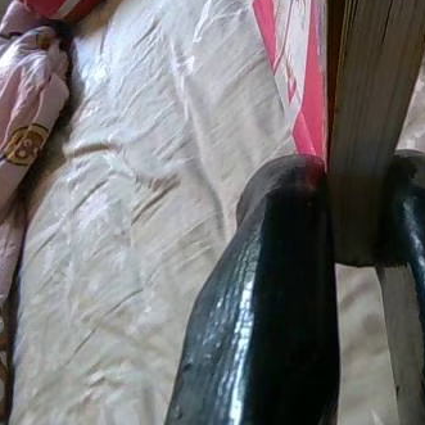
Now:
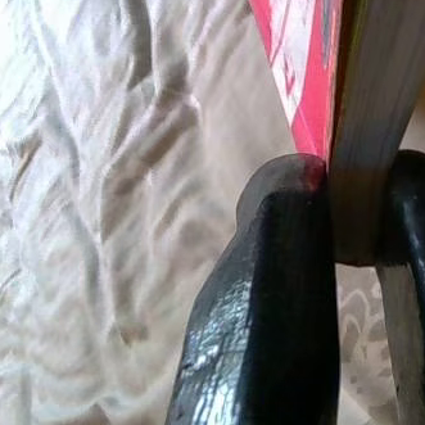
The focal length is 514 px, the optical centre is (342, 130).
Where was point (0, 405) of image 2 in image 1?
[119, 405]
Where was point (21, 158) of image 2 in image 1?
[152, 190]
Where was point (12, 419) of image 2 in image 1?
[134, 421]
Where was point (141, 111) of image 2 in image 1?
hidden
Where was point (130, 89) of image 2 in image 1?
hidden
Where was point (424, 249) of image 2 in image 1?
on the gripper
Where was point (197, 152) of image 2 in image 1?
hidden
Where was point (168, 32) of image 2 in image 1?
hidden
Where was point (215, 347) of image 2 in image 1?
on the gripper
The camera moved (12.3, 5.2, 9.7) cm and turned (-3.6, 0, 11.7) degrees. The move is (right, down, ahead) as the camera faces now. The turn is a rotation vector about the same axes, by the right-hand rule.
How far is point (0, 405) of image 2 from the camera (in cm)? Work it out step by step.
Match in image 1: (119, 405)
Lens distortion: small
Corrected for the turn = (119, 405) rotated by (3.6, 0, -11.7) degrees = (182, 403)
Disparity in x = 182 - 0 = 182 px
Pixels from centre = 182 - 342 = -160 px
Depth = (focal length * move right - pixels from centre * move ahead) / disparity = (514 * 12.3 - (-160) * 9.7) / 182 = (6322.2 - (-1552)) / 182 = 7874.2 / 182 = 43.3 cm
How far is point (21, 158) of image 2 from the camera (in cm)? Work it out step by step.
Match in image 1: (152, 190)
Lens distortion: small
Corrected for the turn = (152, 190) rotated by (3.6, 0, -11.7) degrees = (166, 195)
Disparity in x = 166 - 21 = 145 px
Pixels from centre = 166 - 342 = -176 px
Depth = (focal length * move right - pixels from centre * move ahead) / disparity = (514 * 12.3 - (-176) * 9.7) / 145 = (6322.2 - (-1707.2)) / 145 = 8029.4 / 145 = 55.4 cm
